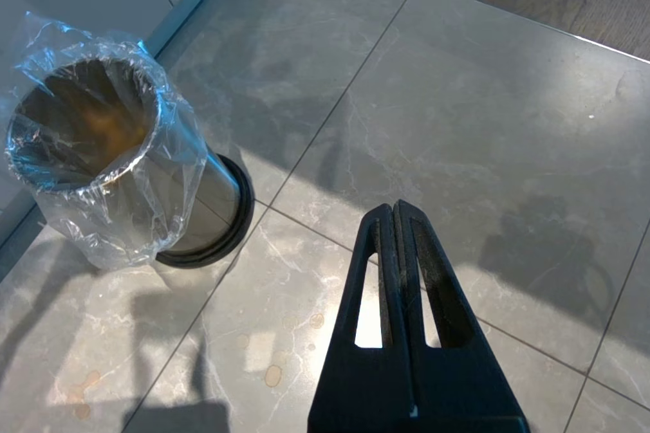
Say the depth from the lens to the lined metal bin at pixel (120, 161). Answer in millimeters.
493 mm
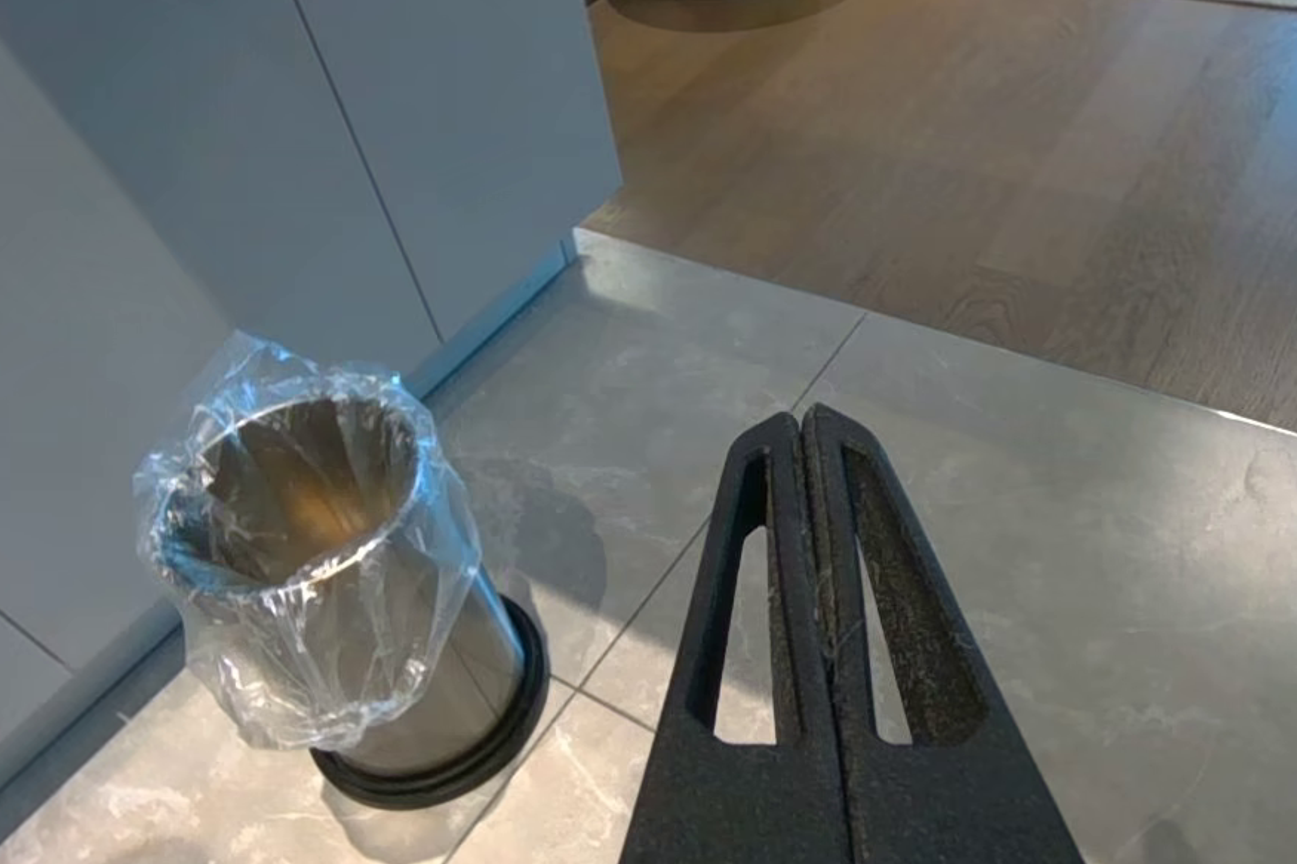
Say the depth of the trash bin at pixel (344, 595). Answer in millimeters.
635 mm
